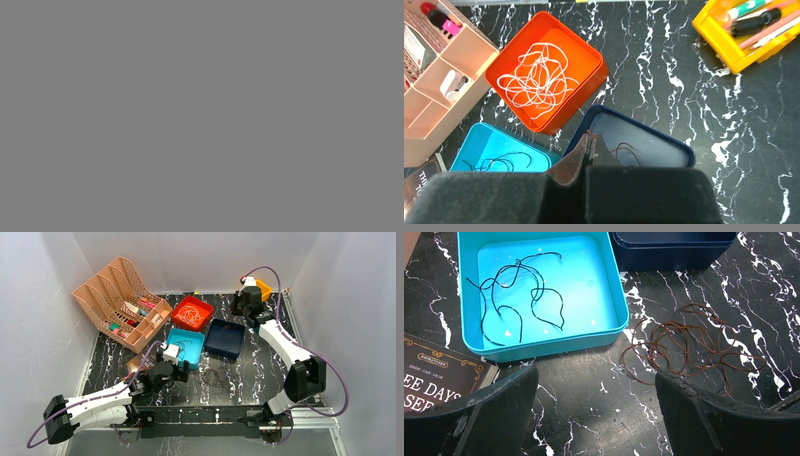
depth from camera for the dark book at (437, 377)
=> The dark book at (437, 377) is at a depth of 23.7 centimetres.
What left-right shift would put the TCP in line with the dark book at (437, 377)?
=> The lateral offset of the dark book at (437, 377) from the gripper fingertips is 18.9 centimetres left.
